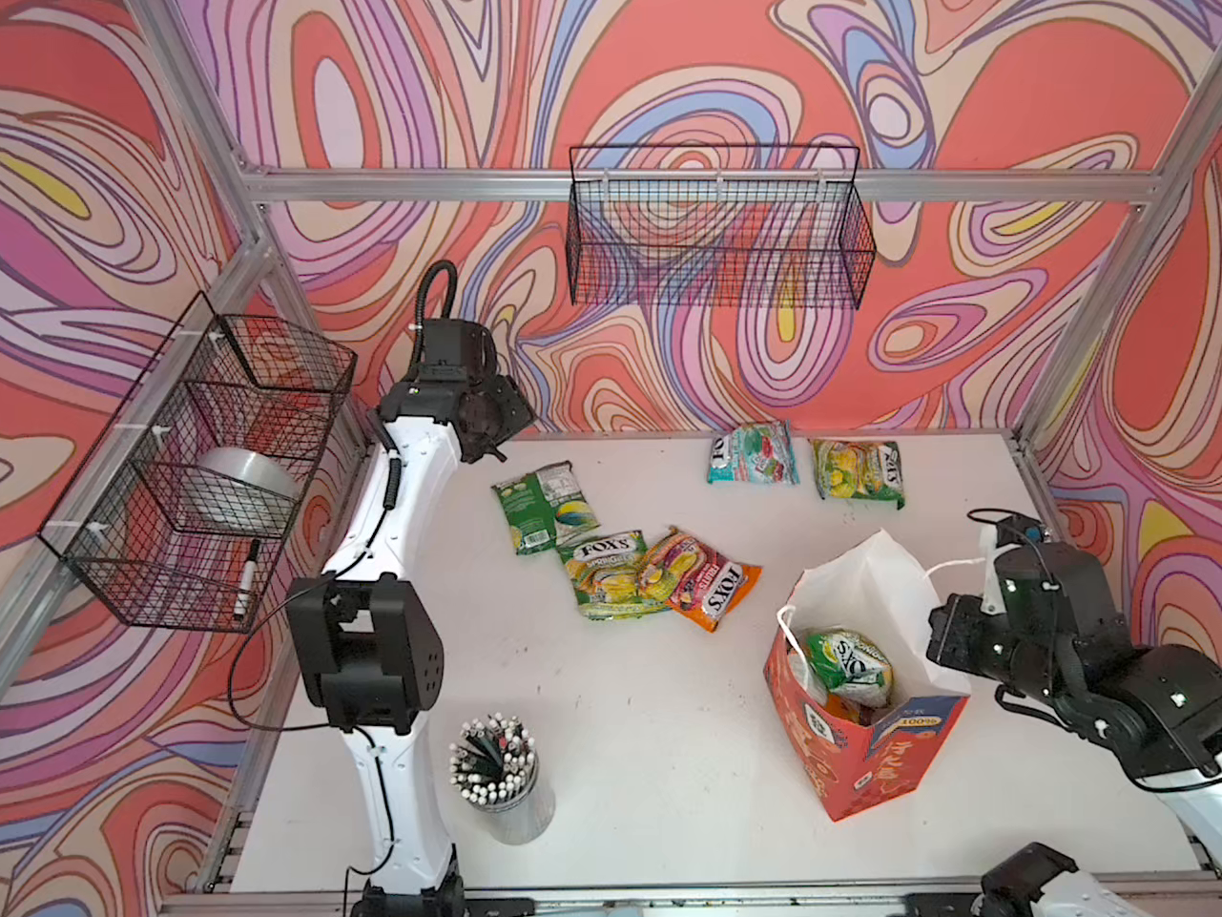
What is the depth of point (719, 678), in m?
0.950
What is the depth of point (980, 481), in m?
1.175
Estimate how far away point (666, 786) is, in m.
0.864
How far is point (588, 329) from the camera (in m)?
1.119
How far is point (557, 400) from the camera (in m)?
1.222
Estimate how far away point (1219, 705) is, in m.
0.449
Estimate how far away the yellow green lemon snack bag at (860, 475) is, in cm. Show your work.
Real size ≈ 14.8 cm
Opposite edges: (815, 475), (904, 475)
Size in pixels = 904 − 815 = 89 px
Focal length ≈ 700 px
Depth = focal length × real size ÷ size in pixels = 700 × 14.8 ÷ 89 = 116.4 cm
